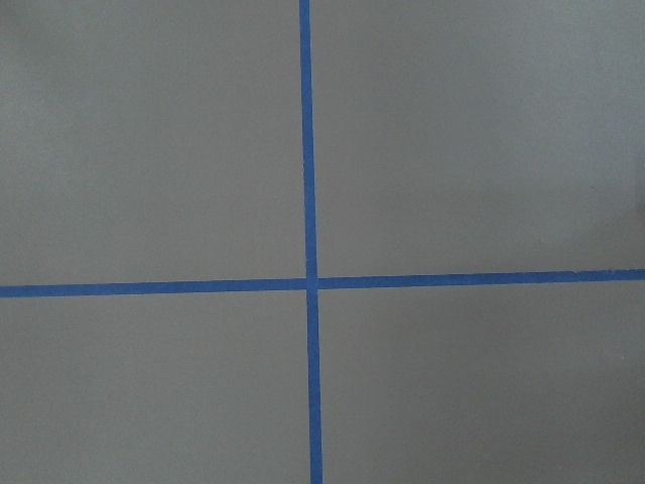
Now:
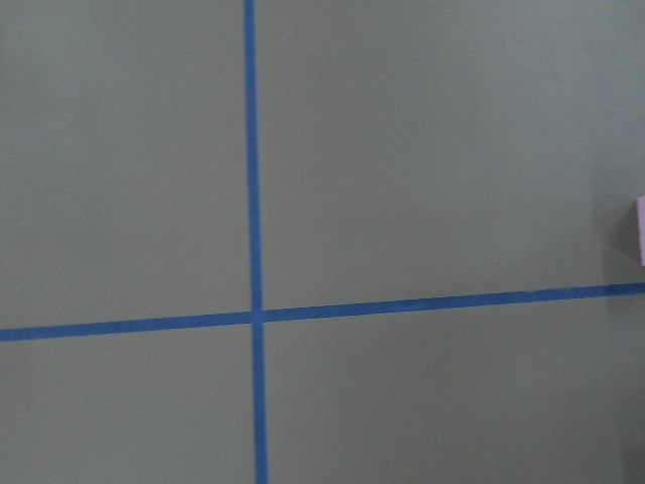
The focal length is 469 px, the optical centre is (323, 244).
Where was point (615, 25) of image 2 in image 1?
out of view
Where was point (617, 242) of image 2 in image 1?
out of view
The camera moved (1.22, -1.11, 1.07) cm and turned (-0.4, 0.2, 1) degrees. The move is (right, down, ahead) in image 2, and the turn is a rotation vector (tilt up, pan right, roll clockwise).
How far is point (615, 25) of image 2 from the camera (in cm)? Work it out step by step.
Match in image 1: out of view, so can't triangulate
Depth by eye ≈ 43.1 cm
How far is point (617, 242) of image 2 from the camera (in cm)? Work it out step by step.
Match in image 1: out of view, so can't triangulate
Depth by eye ≈ 40.5 cm
